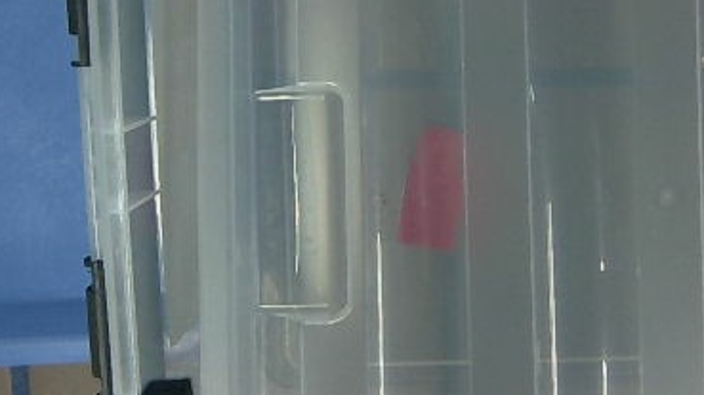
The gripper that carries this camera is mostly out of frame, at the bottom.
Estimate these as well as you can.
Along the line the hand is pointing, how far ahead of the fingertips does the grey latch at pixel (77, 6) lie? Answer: 14.2 centimeters.
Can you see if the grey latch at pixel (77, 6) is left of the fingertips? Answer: Yep.
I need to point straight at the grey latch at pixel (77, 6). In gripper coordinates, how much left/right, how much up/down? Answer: Left by 11.8 centimeters / up by 6.5 centimeters.
